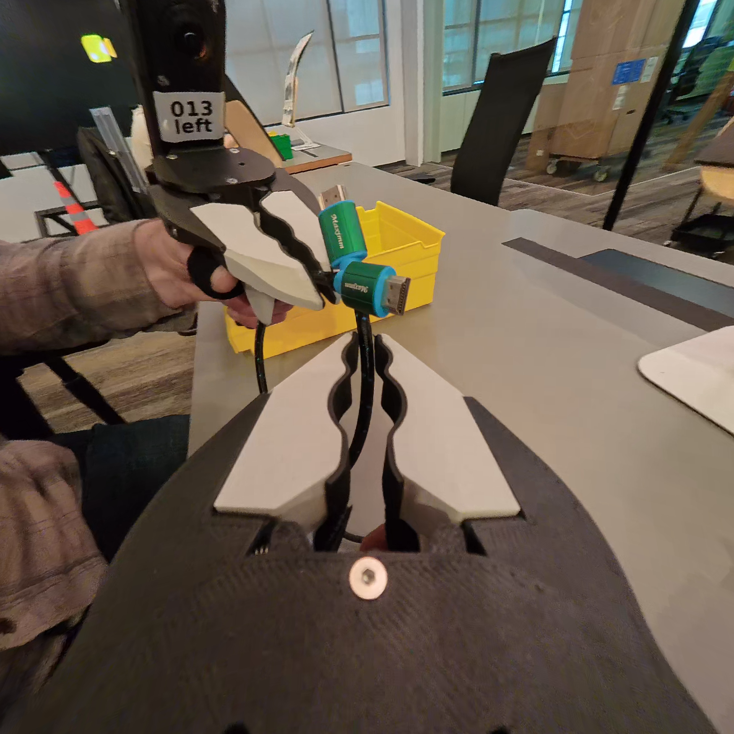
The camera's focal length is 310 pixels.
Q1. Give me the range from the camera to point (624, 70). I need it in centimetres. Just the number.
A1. 250.6

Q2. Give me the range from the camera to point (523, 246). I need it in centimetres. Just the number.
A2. 58.2

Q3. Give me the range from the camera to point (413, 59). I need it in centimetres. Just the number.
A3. 400.2

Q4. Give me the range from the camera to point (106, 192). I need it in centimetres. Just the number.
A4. 160.5

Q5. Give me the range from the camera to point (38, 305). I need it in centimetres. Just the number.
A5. 27.5

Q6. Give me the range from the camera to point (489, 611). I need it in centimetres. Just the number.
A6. 4.6

